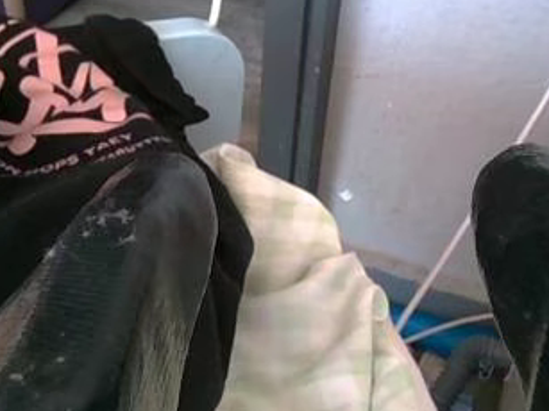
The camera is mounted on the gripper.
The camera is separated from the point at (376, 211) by 95.5 cm.
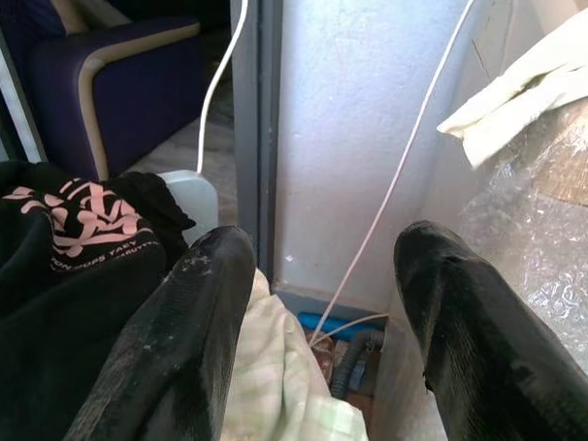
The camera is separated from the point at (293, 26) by 69.4 cm.
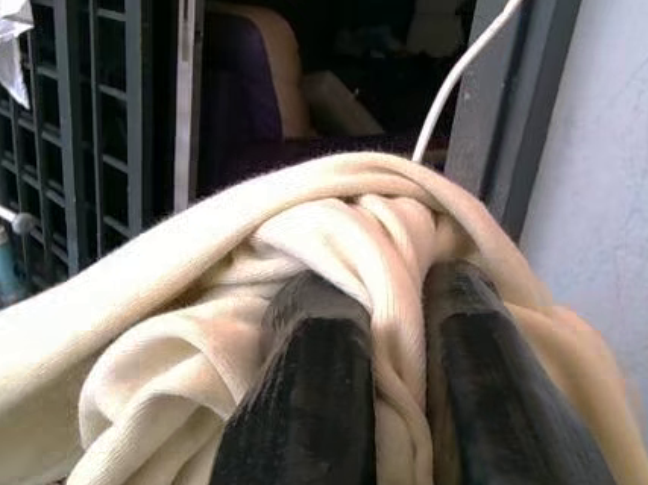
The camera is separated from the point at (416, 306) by 7.5 cm.
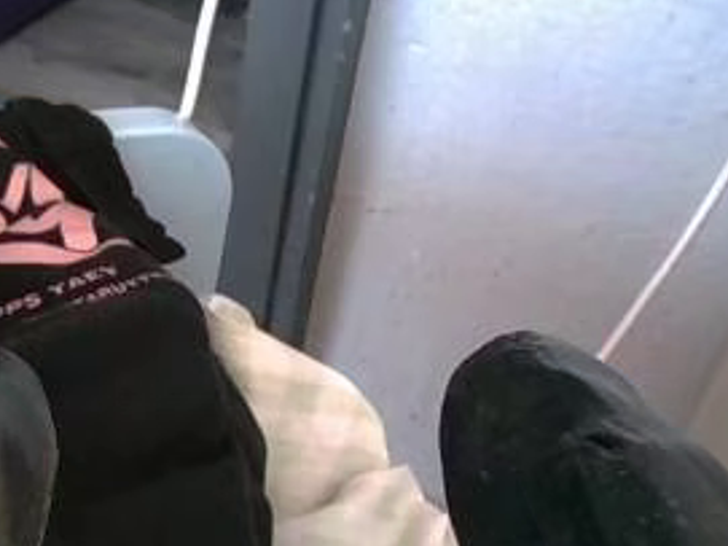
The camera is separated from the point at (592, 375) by 9.4 cm.
